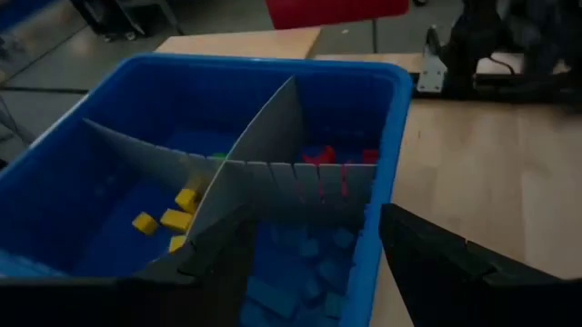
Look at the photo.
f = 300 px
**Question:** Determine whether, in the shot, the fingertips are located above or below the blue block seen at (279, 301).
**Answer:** Above.

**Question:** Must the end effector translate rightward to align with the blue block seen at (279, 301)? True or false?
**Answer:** False.

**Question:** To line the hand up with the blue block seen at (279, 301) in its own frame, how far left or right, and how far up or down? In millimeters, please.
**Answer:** 31 mm left / 282 mm down.

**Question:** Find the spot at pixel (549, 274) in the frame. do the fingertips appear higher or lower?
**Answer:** Higher.

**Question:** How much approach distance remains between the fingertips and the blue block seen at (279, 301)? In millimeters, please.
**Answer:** 245 mm.

